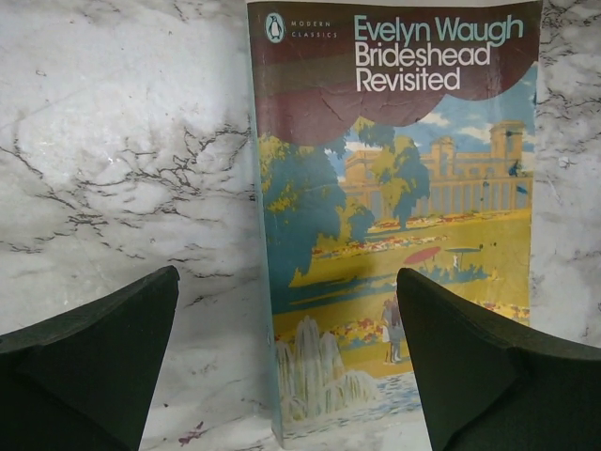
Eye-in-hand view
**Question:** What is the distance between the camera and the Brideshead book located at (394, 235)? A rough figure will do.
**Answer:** ~17 centimeters.

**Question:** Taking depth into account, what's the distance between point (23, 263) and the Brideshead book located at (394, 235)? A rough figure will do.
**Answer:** ~16 centimeters.

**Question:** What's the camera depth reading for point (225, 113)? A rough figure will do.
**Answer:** ~16 centimeters.

